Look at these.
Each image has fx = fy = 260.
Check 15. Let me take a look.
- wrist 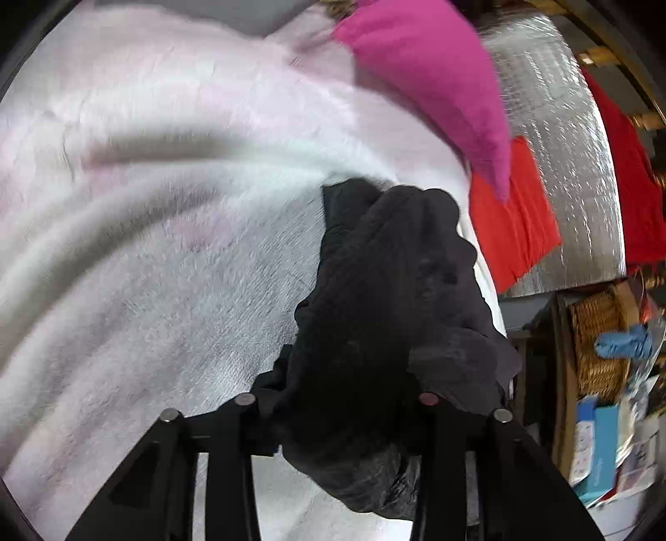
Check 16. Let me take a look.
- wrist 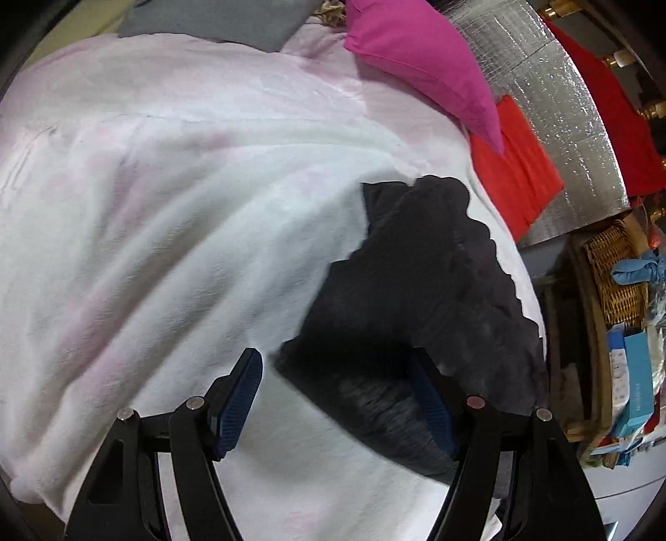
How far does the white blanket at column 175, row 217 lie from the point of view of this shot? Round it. Around 5 inches
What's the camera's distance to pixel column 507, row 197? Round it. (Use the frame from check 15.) Around 14 inches
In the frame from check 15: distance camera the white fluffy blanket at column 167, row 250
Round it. Around 4 inches
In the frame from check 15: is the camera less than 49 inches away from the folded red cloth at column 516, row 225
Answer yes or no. Yes
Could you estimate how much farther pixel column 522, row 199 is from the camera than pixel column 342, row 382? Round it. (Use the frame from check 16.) Around 20 inches
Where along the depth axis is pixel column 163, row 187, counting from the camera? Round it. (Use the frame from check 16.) Around 5 inches
